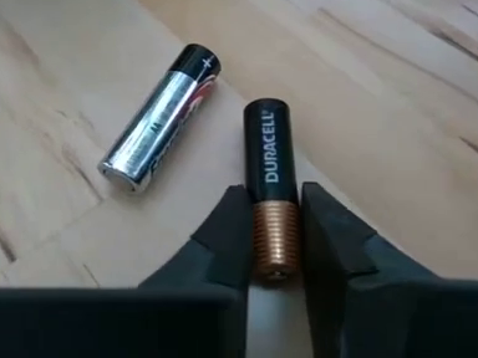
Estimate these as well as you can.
Q1. A vertical line sweeps across the photo from left to right. Which does it reach last, the black-and-copper battery located at (269,180) or the silver battery located at (158,116)?
A1. The black-and-copper battery

Q2. If a scanner read this picture from top to bottom, which of the black-and-copper battery located at (269,180) or the silver battery located at (158,116) would get scanned first?
A2. The silver battery

Q3. If someone looks at a mirrored copy of this photo, which side, right or left, should they search for the silver battery located at (158,116)?
A3. Right

